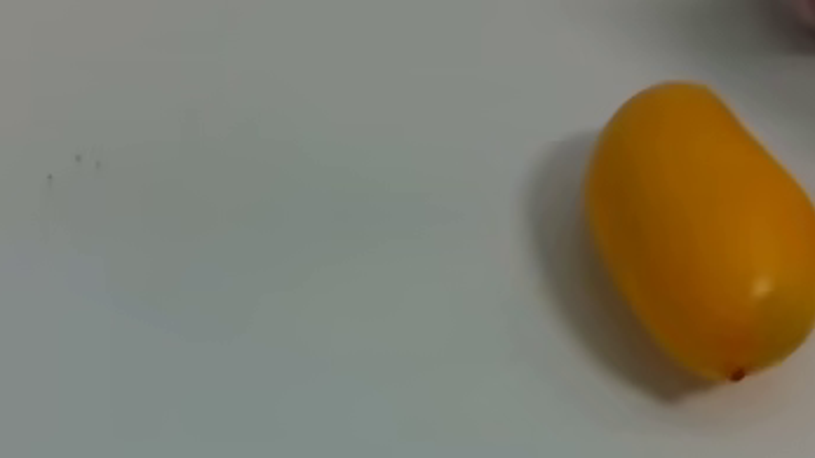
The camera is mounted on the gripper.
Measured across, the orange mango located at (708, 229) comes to 6.3 cm.
